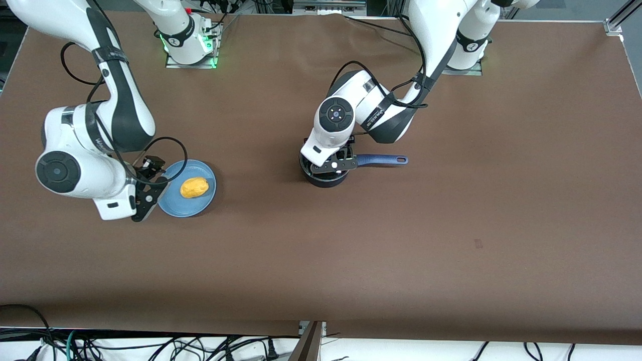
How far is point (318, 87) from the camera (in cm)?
121.7
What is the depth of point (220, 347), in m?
0.93
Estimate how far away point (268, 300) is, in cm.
98.7
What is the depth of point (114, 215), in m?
0.69
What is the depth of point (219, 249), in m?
1.03
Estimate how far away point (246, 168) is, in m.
1.13
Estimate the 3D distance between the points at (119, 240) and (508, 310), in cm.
122.3
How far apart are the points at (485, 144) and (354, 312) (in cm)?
72.6
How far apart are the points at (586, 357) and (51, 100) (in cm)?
196.1
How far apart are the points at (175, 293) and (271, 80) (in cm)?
80.1
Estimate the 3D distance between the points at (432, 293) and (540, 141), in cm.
67.3
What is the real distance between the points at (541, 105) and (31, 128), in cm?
186.0
